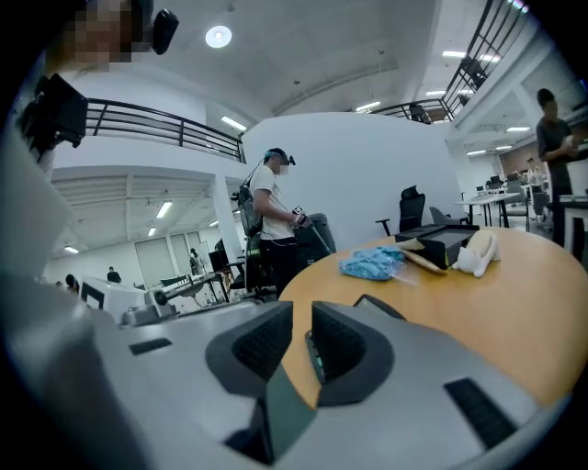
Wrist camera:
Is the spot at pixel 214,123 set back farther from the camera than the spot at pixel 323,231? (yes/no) Yes
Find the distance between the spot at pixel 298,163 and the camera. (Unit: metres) 2.31 m
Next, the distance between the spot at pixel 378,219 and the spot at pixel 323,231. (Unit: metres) 0.96 m
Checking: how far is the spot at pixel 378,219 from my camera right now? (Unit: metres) 2.00 m
